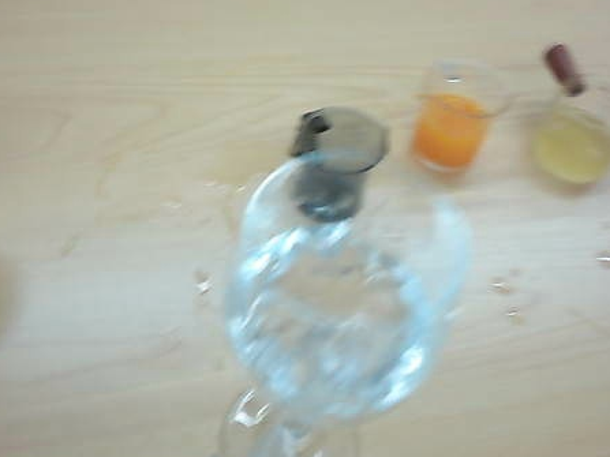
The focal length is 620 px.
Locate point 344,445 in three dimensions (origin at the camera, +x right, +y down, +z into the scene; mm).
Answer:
(22, 120, 340)

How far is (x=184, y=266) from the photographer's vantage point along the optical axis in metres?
0.396

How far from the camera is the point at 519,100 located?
20.83 inches

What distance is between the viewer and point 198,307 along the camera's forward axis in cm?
38.0

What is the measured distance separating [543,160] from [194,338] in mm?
301

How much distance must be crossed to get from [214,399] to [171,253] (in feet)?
0.341

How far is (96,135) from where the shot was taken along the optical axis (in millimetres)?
453

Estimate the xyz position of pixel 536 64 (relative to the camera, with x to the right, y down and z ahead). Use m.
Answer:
(0.202, -0.143, 0.559)

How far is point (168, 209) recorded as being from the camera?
0.422 meters

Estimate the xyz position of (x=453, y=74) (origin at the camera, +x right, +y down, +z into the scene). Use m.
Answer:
(0.126, -0.131, 0.539)

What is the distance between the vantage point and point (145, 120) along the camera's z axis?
0.467 m

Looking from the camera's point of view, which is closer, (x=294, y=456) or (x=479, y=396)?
(x=294, y=456)

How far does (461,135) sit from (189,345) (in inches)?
9.40

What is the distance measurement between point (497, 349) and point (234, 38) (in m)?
0.332

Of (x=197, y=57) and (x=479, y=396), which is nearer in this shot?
(x=479, y=396)

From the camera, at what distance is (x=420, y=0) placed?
0.595 meters

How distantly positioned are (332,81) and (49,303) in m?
0.284

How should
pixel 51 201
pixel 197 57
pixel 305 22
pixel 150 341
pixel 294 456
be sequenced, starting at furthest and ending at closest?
pixel 305 22 → pixel 197 57 → pixel 51 201 → pixel 150 341 → pixel 294 456

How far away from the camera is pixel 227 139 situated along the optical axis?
1.529 feet

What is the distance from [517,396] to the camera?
0.371m

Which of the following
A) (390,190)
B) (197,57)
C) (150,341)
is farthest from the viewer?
(197,57)

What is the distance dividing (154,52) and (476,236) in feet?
0.971

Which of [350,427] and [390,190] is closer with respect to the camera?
[350,427]
